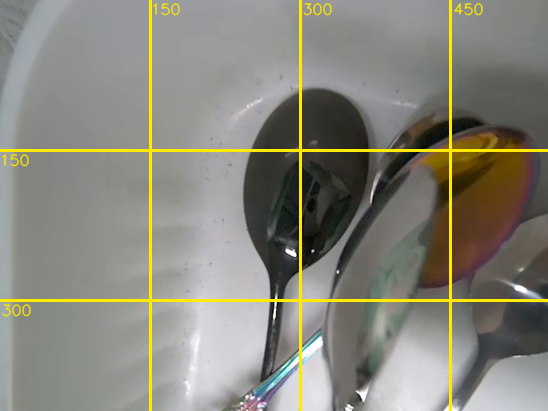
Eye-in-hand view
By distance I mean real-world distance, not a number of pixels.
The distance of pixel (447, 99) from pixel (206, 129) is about 74 mm.
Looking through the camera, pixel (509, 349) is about 105 mm away.
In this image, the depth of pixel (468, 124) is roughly 99 mm.
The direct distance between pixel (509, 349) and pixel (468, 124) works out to 62 mm.
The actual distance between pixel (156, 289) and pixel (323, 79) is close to 91 mm.
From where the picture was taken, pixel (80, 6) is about 105 mm away.
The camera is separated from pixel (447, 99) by 107 mm.
